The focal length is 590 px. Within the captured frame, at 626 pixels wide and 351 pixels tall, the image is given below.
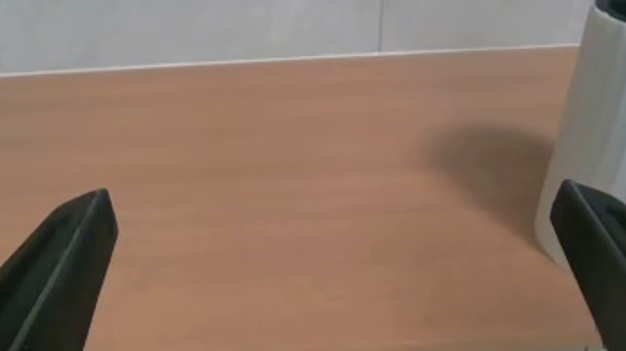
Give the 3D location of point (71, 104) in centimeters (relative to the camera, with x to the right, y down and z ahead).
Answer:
(-30.8, -9.1, 74.9)

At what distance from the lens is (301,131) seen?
2.208ft

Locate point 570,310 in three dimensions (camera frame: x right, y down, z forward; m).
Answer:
(0.187, 0.098, 0.424)

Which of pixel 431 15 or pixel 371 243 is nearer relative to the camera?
pixel 371 243

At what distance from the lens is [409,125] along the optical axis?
0.683m

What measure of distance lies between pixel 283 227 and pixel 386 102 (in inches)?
11.22

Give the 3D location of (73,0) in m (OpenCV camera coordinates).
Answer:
(-0.325, -0.235, 0.806)

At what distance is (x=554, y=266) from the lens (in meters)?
0.465

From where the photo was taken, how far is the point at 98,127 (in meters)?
0.691

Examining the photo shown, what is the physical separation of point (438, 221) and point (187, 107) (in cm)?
36.5

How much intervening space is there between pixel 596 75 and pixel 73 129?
549mm

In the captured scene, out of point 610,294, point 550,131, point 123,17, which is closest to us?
point 610,294

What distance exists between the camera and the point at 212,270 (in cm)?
46.6

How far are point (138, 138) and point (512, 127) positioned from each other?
0.423 meters

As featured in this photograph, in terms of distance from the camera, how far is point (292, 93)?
0.765 metres

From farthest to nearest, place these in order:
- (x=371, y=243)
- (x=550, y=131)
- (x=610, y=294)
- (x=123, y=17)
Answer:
(x=123, y=17), (x=550, y=131), (x=371, y=243), (x=610, y=294)

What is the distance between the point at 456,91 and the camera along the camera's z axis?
30.41 inches

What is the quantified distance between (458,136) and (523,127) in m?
0.080

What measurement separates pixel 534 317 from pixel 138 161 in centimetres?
41.3

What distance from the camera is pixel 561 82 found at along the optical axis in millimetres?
793

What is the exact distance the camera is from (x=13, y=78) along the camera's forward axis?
0.831 m

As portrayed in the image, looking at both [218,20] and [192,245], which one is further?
[218,20]

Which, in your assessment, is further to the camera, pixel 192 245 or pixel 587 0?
pixel 587 0
